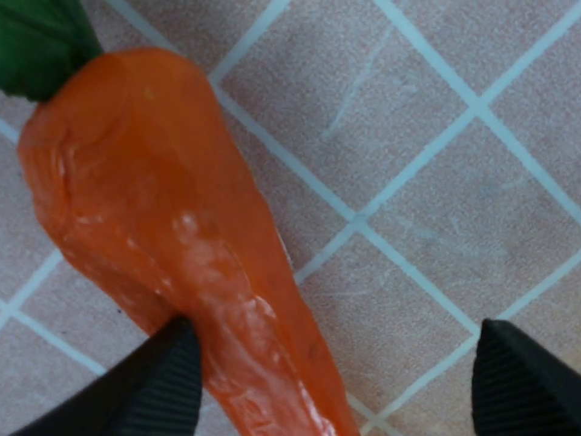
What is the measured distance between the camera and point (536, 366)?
0.298ft

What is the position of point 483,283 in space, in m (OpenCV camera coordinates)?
(0.050, 0.017, 0.140)

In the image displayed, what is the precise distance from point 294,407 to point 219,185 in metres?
0.053

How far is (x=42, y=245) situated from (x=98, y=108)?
0.061 meters

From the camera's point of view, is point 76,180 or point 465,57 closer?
point 76,180

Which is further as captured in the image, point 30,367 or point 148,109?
point 30,367

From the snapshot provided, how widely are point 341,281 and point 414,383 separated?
0.124ft

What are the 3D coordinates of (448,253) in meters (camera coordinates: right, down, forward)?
(0.040, 0.009, 0.137)

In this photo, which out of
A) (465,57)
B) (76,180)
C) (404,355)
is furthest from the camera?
(404,355)

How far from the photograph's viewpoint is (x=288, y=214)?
134 millimetres

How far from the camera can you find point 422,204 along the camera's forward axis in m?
0.133

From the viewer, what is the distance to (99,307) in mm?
143

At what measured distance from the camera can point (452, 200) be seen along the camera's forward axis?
13.2 centimetres

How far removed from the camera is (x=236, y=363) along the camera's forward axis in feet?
0.373

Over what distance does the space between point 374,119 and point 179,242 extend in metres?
0.056

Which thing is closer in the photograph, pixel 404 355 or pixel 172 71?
pixel 172 71

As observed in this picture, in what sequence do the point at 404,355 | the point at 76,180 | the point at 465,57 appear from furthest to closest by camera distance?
the point at 404,355, the point at 465,57, the point at 76,180

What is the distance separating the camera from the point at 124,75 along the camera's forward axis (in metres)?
0.090

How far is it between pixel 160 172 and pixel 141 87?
1.4cm

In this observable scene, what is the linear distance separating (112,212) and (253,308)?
0.032 metres

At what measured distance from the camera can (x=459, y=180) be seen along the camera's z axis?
13.1cm

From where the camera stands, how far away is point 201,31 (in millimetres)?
120

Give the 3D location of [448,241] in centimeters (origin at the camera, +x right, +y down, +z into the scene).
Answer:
(4.0, 0.6, 13.6)
